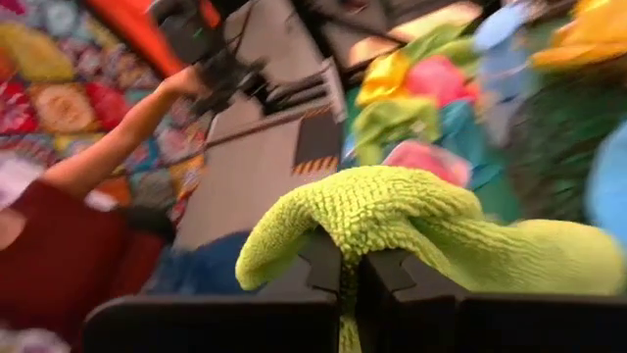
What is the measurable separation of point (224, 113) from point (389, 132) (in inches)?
99.16

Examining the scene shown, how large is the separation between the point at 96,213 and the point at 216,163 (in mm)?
1830

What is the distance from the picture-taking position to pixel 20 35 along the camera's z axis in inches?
71.73

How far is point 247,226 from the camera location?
200.9 cm

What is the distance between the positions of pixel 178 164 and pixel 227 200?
0.610 metres

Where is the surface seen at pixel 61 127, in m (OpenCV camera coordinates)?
(-1.509, -0.289, 1.892)

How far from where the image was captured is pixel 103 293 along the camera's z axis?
700mm

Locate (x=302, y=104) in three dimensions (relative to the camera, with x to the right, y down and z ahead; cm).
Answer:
(-3.1, -21.2, 94.1)

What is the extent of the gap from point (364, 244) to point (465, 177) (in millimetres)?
465

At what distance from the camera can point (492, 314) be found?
0.034m

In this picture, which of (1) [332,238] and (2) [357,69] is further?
(2) [357,69]

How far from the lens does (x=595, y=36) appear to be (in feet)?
1.545

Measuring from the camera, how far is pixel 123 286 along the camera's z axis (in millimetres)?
721

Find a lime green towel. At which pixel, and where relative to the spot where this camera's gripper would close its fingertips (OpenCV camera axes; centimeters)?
[431, 226], offset (2.5, -0.4, -1.4)

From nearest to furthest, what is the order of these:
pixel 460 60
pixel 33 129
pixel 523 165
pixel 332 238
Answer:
pixel 332 238 → pixel 523 165 → pixel 460 60 → pixel 33 129

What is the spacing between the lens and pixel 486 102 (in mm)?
482

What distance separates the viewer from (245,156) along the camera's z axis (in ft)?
7.882

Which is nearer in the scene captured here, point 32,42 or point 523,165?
point 523,165
